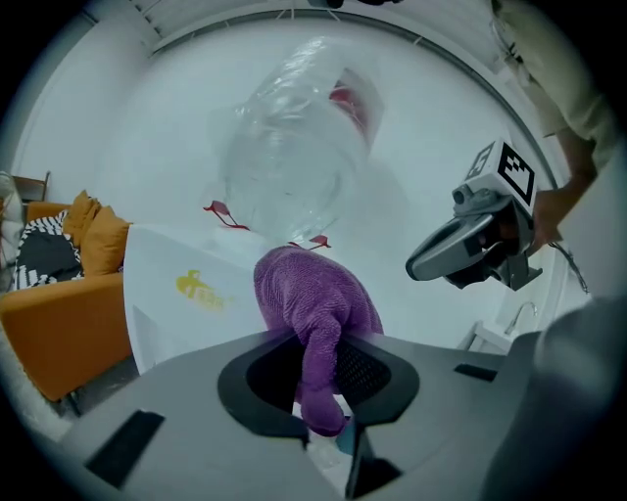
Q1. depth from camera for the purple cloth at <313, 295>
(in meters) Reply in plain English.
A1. In this image, the depth of the purple cloth at <313, 295> is roughly 0.094 metres.

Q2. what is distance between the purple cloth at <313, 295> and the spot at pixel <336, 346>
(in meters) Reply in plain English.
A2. The direct distance between the purple cloth at <313, 295> and the spot at pixel <336, 346> works out to 0.036 metres.

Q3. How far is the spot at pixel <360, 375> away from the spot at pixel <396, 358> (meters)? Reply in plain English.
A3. The estimated distance from the spot at pixel <396, 358> to the spot at pixel <360, 375> is 0.027 metres.

